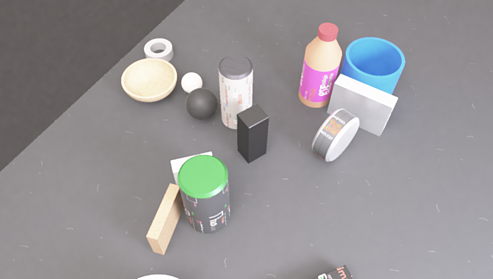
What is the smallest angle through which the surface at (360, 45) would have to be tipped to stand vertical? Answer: Approx. 0 deg.
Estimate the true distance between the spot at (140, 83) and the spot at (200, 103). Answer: Approx. 15.6 cm.
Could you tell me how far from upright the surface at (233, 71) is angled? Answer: Approx. 90 deg.
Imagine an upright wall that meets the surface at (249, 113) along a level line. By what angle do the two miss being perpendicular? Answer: Approx. 0 deg.
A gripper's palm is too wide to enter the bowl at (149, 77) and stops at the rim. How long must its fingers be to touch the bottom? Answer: Approx. 3.1 cm.
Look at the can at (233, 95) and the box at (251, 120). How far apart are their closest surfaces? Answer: Approx. 3.1 cm.
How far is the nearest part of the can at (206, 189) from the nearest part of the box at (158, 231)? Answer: Approx. 0.8 cm.
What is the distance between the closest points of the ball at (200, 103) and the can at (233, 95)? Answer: Approx. 0.7 cm.
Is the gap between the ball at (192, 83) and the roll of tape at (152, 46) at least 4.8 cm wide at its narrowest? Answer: Yes.
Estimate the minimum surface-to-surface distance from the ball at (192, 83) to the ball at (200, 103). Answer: Approx. 1.5 cm.
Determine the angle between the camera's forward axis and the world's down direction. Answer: Approx. 35 deg.
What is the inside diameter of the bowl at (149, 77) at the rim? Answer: Approx. 9.1 cm.
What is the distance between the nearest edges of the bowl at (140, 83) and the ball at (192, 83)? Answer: Approx. 0.9 cm.
